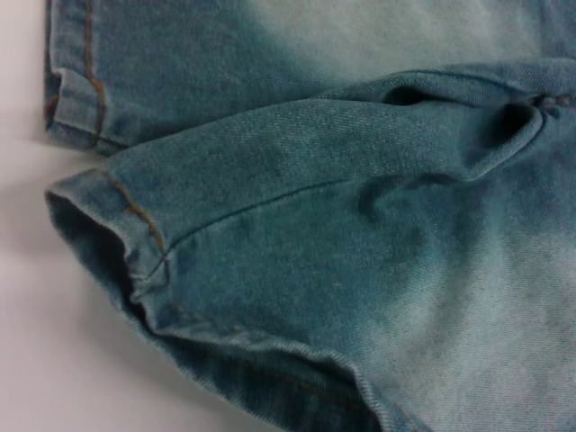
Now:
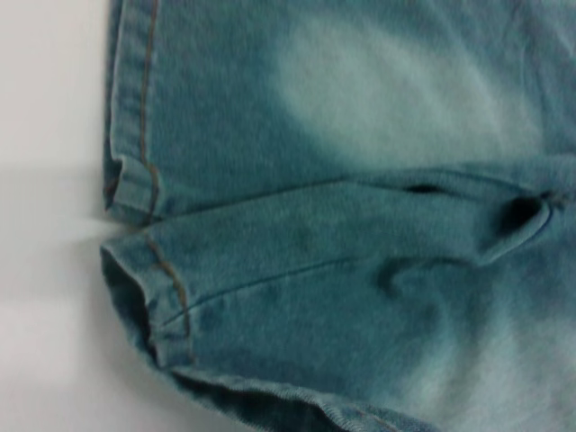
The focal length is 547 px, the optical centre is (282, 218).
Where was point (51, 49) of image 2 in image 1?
out of view
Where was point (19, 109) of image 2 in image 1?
out of view
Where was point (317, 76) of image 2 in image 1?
out of view
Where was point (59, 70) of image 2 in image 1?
out of view
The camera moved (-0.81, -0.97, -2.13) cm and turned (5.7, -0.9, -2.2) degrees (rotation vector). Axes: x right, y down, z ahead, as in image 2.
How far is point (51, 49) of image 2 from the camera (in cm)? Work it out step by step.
Same point in image 1: out of view, so can't triangulate
Estimated depth ≈ 25.1 cm
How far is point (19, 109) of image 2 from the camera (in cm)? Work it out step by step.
Same point in image 1: out of view, so can't triangulate
Estimated depth ≈ 23.5 cm
